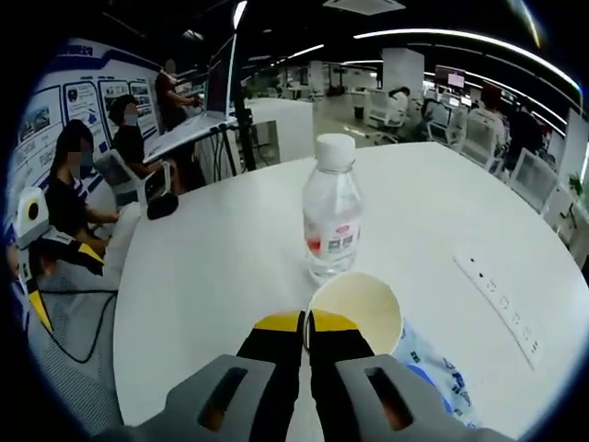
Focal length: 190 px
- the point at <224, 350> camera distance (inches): 6.9
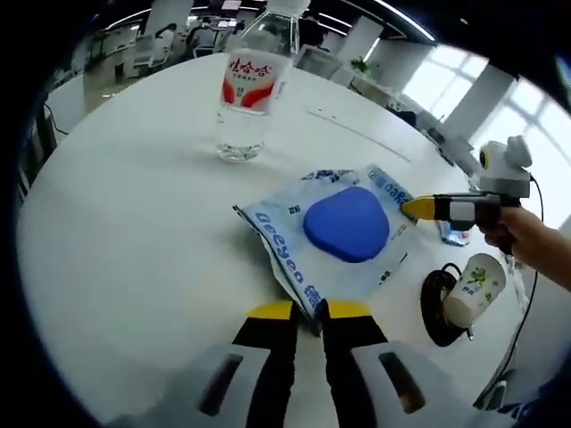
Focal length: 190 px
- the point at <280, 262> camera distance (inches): 4.6
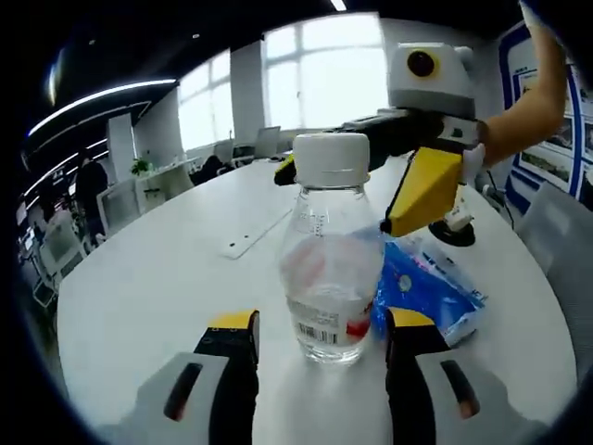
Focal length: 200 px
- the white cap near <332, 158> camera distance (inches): 2.7
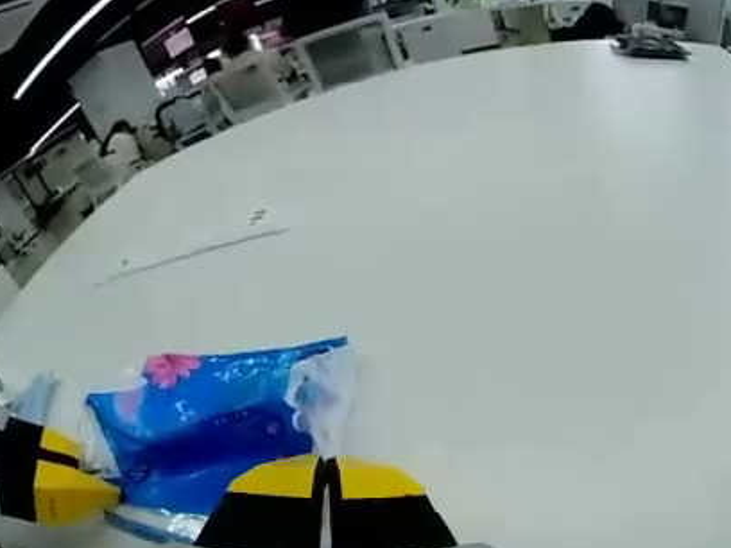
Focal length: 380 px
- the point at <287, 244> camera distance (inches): 11.3
